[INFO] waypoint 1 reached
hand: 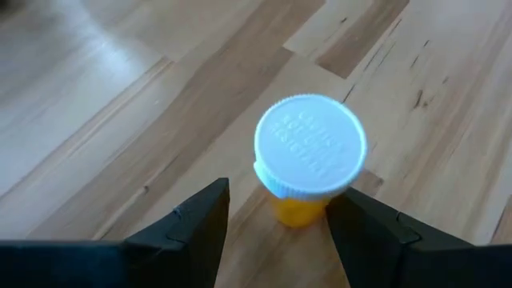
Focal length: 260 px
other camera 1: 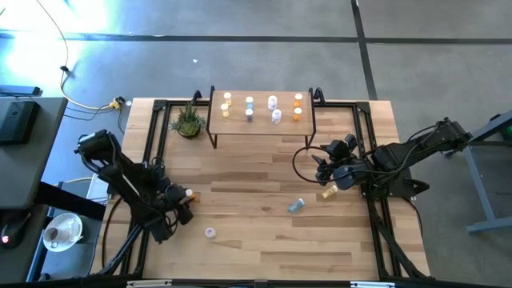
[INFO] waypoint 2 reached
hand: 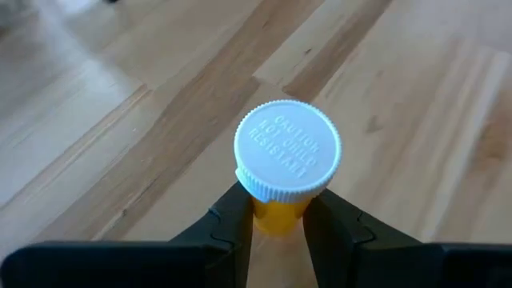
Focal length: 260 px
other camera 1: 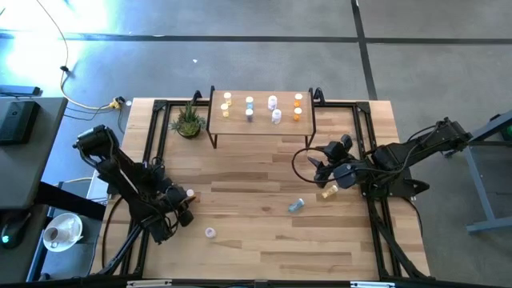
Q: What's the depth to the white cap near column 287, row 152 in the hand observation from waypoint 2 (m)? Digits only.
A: 0.063
